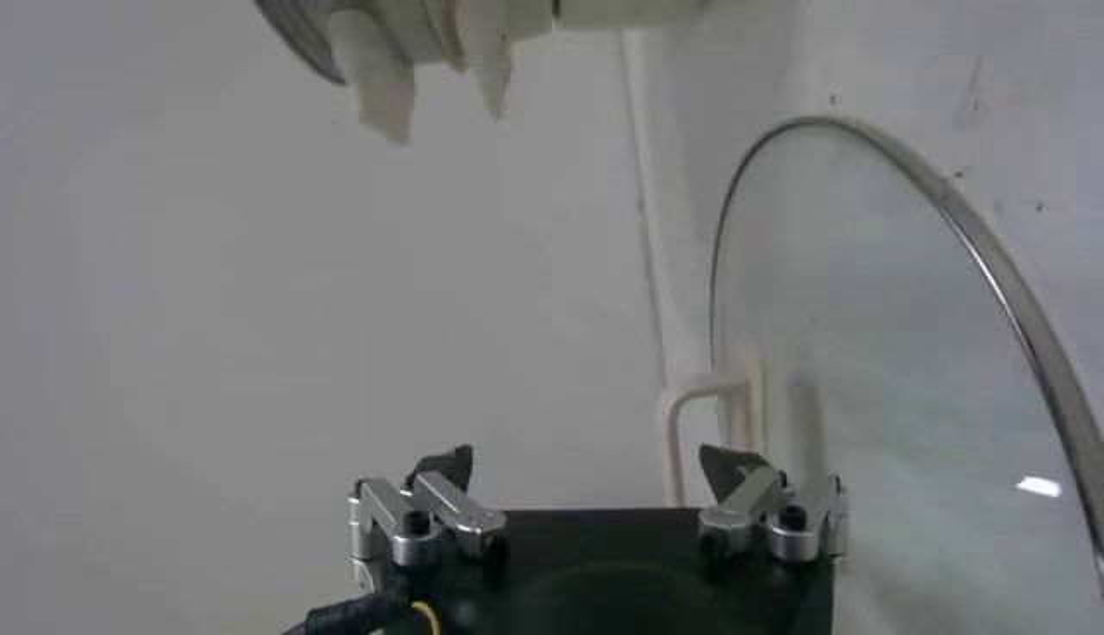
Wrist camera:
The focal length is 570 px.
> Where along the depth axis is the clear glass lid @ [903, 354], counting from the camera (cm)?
18.4 cm
